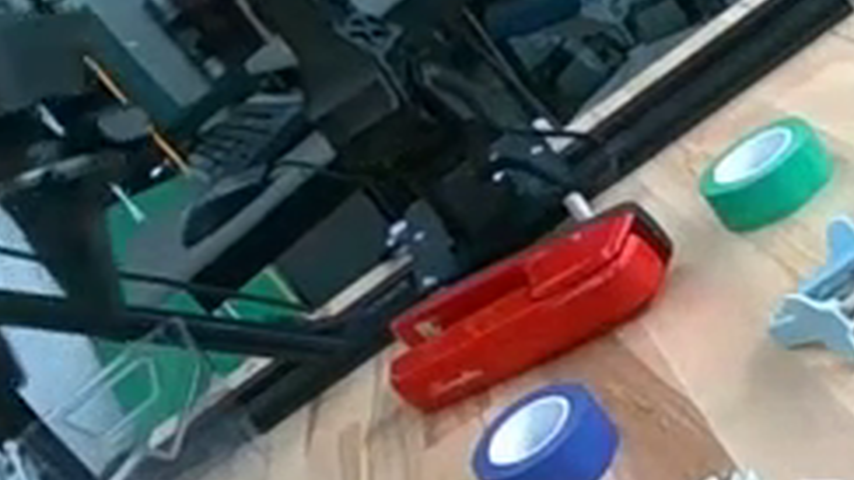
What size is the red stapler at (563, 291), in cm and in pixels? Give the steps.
Physical size ~ 17.0 cm
Opposite edges: (388, 376), (666, 242)
Size in pixels = sqrt((666 - 388)**2 + (376 - 242)**2) = 309 px
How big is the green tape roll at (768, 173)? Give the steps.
Physical size ~ 5.9 cm
Opposite edges: (716, 210), (821, 140)
Size in pixels = sqrt((821 - 716)**2 + (210 - 140)**2) = 126 px
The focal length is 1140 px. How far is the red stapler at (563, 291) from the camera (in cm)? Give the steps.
Depth = focal length * physical size / size in pixels = 1140 * 17.0 / 309 = 62.7 cm
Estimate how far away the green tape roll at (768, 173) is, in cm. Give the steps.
Depth = focal length * physical size / size in pixels = 1140 * 5.9 / 126 = 53.4 cm
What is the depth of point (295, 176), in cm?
120.4
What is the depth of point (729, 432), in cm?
44.4
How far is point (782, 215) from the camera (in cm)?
55.4
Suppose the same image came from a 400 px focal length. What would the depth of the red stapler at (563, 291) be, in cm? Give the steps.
Depth = focal length * physical size / size in pixels = 400 * 17.0 / 309 = 22.0 cm
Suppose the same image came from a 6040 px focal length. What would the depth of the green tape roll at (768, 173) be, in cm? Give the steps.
Depth = focal length * physical size / size in pixels = 6040 * 5.9 / 126 = 282.8 cm
